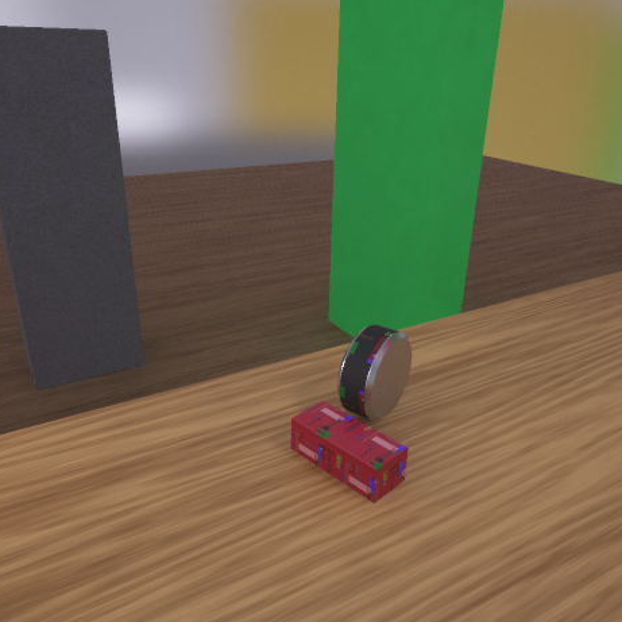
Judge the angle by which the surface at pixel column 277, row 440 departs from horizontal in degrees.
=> 0°.
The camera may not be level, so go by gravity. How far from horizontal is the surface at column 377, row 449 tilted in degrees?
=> 0°.
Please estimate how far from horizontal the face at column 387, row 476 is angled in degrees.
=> 90°.
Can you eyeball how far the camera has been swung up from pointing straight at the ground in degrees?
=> 66°.
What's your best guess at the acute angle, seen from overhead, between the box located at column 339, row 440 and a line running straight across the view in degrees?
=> 45°.
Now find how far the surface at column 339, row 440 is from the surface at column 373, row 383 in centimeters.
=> 6 cm.
